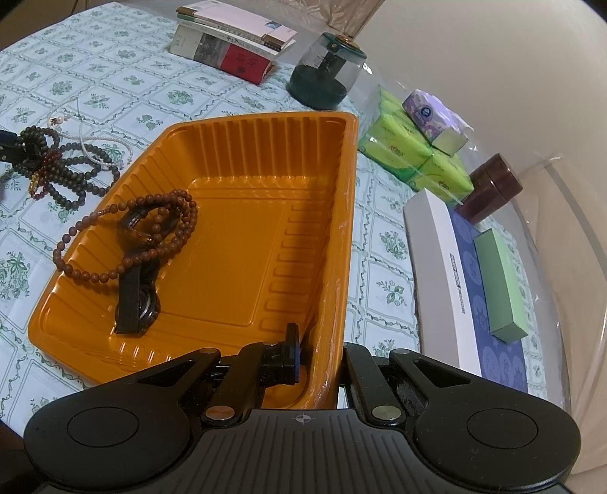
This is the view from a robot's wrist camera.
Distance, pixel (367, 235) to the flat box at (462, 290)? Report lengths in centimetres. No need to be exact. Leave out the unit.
16
